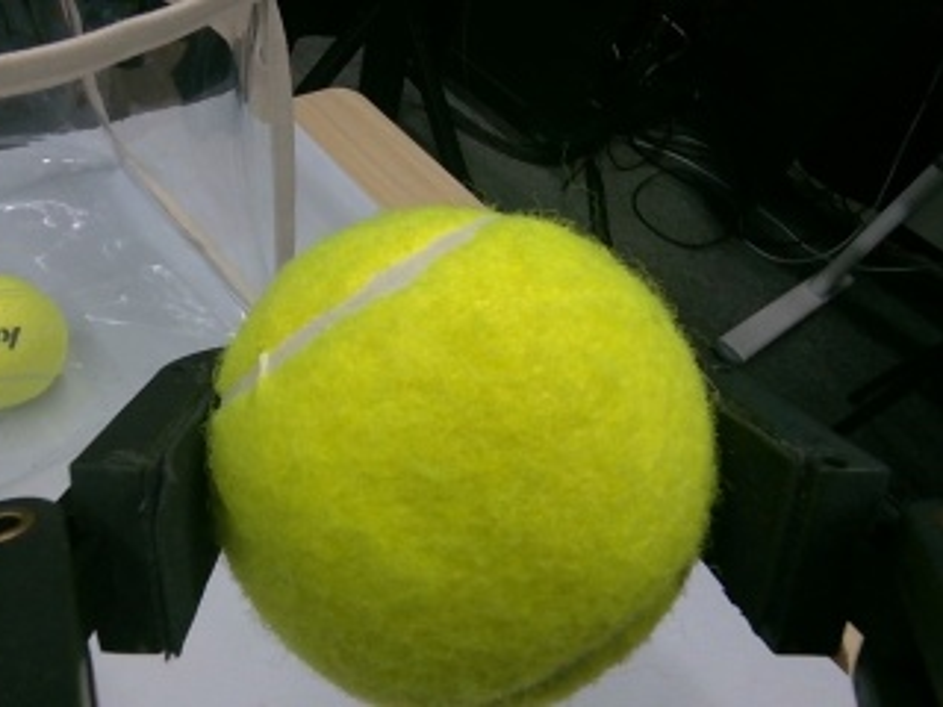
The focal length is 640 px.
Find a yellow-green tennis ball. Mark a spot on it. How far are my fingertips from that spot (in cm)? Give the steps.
Where the fingertips would meet: pixel (441, 389), depth ≈ 11.2 cm
Yellow-green tennis ball: pixel (464, 469), depth ≈ 6.6 cm
Ahead = object depth − fingertip depth = 6.6 − 11.2 = -4.6 cm
Right of the fingertips ≈ -0.1 cm
Down from the fingertips ≈ 0.6 cm
Straight-line distance = √(ahead² + right² + down²) = √((-4.6)² + (-0.1)² + 0.6²) = 4.6 cm
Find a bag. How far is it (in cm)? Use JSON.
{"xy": [72, 163], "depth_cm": 44.6}
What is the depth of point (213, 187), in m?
0.45
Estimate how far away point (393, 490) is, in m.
0.07
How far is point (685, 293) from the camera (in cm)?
142.7
